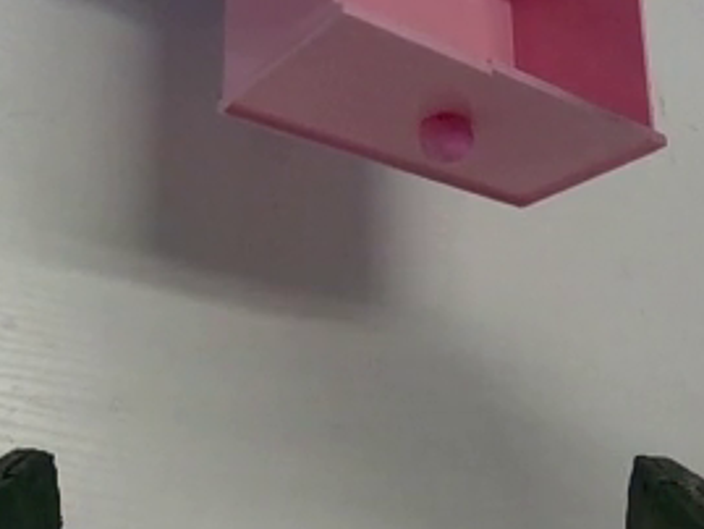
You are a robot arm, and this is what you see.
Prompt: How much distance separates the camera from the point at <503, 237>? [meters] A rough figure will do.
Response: 0.55 m

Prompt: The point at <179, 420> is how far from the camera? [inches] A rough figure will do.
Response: 16 in

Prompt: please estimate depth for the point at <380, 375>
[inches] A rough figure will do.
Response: 19 in

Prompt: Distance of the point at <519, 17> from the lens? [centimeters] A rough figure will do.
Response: 47 cm

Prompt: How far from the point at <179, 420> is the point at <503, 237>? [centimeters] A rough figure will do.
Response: 23 cm

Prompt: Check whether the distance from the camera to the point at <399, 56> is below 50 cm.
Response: Yes

